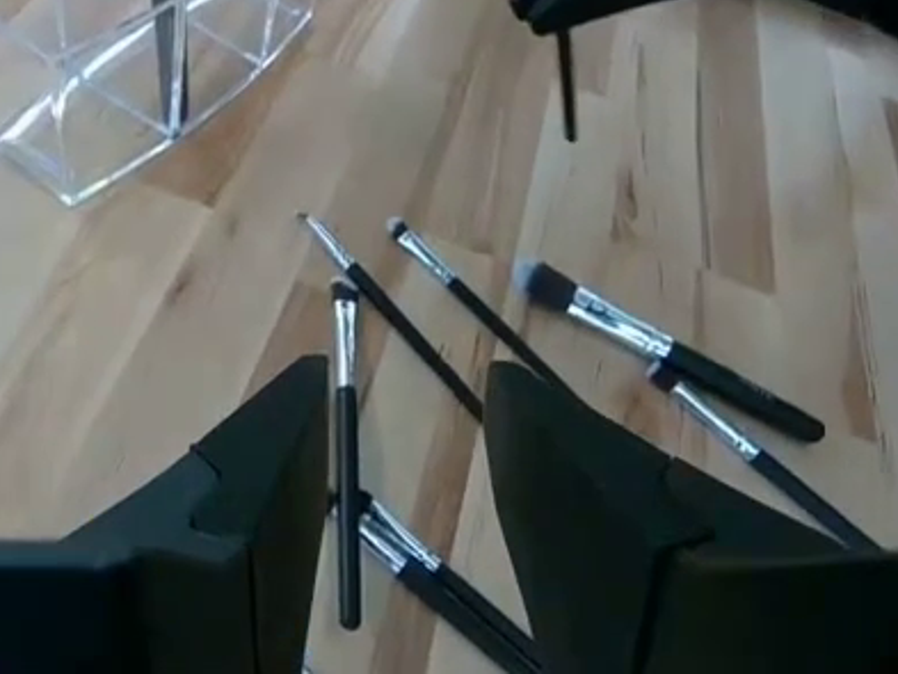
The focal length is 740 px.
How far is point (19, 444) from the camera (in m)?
0.244
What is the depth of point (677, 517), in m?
0.063
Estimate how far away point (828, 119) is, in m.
0.459
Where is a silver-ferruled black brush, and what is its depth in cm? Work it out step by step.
Position in the image: (549, 286)
Edge pixels: (514, 270), (823, 432)
Span in pixels = sqrt((823 - 514)^2 + (432 - 270)^2) = 349 px
Real span ≈ 14.5 cm
Depth = focal length * real span / span in pixels = 740 * 14.5 / 349 = 30.7 cm
